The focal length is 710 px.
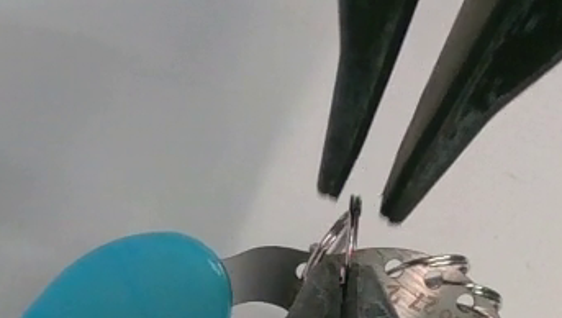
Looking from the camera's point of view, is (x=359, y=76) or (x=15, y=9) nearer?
(x=359, y=76)

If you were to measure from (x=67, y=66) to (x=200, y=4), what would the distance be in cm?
6.1

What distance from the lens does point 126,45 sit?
0.302m

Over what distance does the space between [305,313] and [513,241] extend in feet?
0.525

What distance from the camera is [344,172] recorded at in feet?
0.448

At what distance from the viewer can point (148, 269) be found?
161 millimetres

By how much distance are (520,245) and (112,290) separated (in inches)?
5.94

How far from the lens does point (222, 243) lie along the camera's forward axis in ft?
0.829

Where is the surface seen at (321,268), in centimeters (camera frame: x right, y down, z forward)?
(0.9, 2.2, 14.2)

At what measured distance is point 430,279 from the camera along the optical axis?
162mm

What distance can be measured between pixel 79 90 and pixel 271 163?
8.3 centimetres

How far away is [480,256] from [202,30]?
148 mm

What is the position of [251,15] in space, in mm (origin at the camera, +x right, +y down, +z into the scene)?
(-11, -61, 308)

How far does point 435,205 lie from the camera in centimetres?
25.7

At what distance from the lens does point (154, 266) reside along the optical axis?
0.526 ft

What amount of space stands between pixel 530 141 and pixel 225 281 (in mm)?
161

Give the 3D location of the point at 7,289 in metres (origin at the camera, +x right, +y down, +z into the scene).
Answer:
(-0.092, 0.044, 0.247)

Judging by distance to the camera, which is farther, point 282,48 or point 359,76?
point 282,48

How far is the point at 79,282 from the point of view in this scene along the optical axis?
0.164 m

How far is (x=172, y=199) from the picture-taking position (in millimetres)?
263
